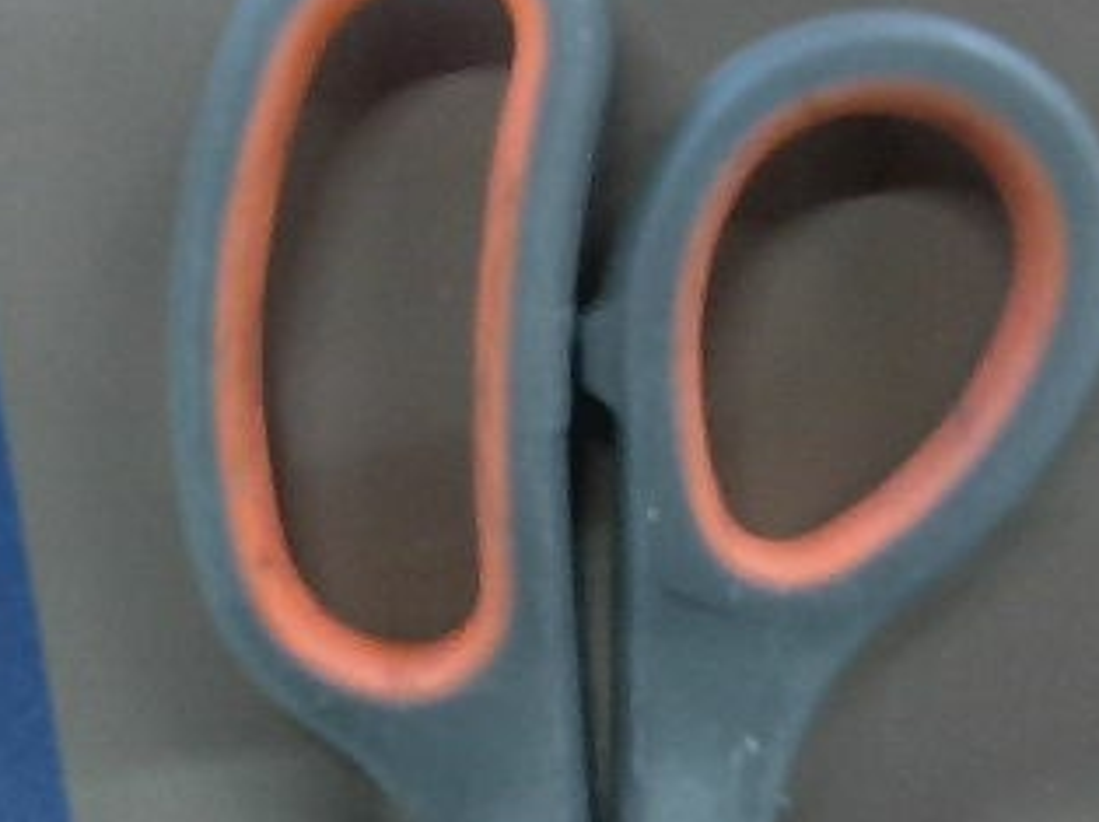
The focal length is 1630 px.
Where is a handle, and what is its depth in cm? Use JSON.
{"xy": [463, 722], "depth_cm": 13.9}
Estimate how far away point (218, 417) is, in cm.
14.3
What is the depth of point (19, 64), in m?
0.15
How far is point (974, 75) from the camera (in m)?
0.13
